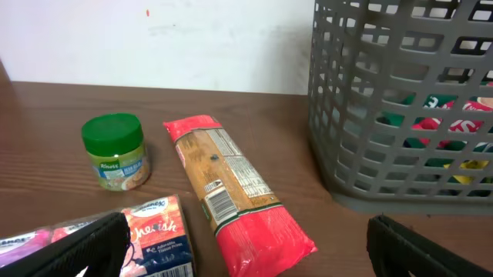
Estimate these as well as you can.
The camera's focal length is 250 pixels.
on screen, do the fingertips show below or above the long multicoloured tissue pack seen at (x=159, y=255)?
Above.
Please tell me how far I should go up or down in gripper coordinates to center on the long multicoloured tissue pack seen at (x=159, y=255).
Down: 10.1 cm.
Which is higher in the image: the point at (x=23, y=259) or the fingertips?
The fingertips.
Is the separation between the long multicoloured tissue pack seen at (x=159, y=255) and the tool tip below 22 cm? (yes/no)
Yes.
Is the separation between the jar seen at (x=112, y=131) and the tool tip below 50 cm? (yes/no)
Yes.
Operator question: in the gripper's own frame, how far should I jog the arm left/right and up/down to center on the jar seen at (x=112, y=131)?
Left: 15.9 cm / down: 4.7 cm.
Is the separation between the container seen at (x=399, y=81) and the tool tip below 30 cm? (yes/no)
Yes.
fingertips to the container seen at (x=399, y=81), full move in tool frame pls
Right: 12.7 cm / up: 2.4 cm / forward: 13.7 cm.
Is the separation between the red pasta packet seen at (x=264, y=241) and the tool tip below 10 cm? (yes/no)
No.
